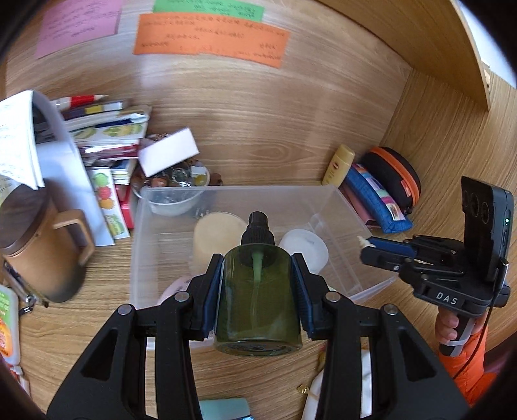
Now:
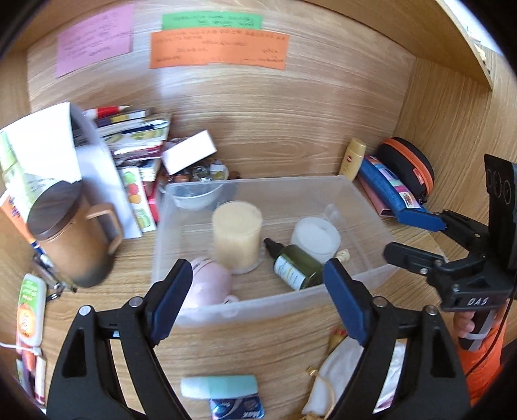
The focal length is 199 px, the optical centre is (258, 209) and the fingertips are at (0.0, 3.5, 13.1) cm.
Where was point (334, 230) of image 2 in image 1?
[322, 243]
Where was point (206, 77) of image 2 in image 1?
[194, 68]
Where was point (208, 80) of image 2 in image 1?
[195, 72]
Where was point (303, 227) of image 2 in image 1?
[291, 240]
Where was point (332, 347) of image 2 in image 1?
[322, 364]
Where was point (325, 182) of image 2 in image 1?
[313, 191]
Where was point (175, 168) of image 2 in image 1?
[152, 170]
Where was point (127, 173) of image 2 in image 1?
[99, 174]
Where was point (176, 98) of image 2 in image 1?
[158, 89]
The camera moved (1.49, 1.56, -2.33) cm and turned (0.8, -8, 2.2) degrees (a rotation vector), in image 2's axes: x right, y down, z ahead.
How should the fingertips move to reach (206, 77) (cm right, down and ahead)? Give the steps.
Same point in image 1: (194, 68)
Lens distortion: too large to triangulate
Depth ≈ 24.2 cm
Right of the camera ≈ -7.7 cm
Down from the camera ≈ -19.7 cm
From the fingertips = (right, down, depth) - fingertips = (-7.7, -19.7, 24.2) - (0.0, 3.5, 13.1) = (-7.7, -23.2, 11.1) cm
If I closed now, would that point be between the fingertips? no
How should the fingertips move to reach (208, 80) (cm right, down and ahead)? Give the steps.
Same point in image 1: (195, 72)
Lens distortion: too large to triangulate
Depth ≈ 24.6 cm
Right of the camera ≈ -7.5 cm
Down from the camera ≈ -19.2 cm
From the fingertips = (right, down, depth) - fingertips = (-7.5, -19.2, 24.6) - (0.0, 3.5, 13.1) = (-7.5, -22.7, 11.5) cm
If I closed now, would that point be between the fingertips? no
